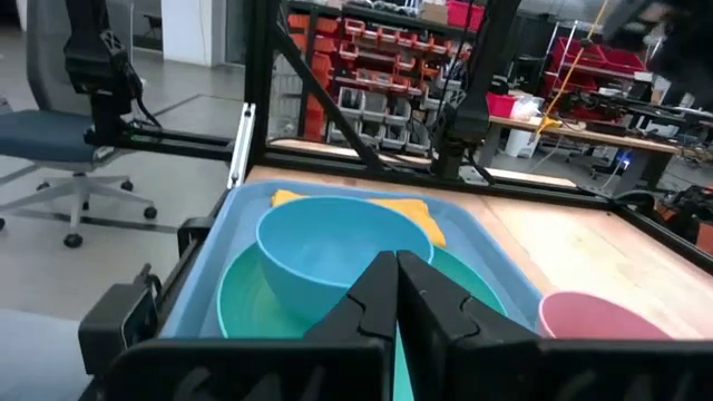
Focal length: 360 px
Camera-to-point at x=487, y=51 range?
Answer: Estimated at 57.7cm.
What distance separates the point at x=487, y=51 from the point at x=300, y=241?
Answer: approx 44.9cm
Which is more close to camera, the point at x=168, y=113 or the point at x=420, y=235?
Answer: Pretty sure it's the point at x=420, y=235.
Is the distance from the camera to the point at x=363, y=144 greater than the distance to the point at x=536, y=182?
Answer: No.
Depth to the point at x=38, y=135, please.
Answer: 150.7cm or so.
